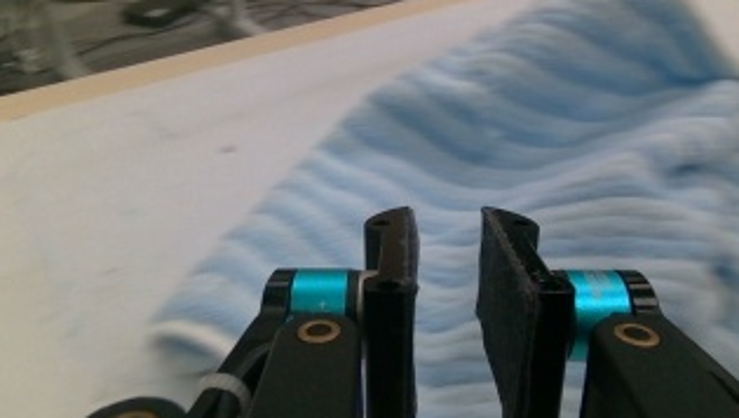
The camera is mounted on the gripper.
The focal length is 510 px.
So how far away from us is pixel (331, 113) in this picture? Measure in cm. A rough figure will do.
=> about 30 cm
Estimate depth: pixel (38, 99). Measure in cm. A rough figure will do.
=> about 31 cm
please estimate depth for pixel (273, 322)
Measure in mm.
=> about 78 mm
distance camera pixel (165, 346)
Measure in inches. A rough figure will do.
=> about 7 in
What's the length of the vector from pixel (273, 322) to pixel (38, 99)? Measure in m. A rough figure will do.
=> about 0.30 m
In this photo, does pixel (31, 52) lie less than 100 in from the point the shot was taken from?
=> yes
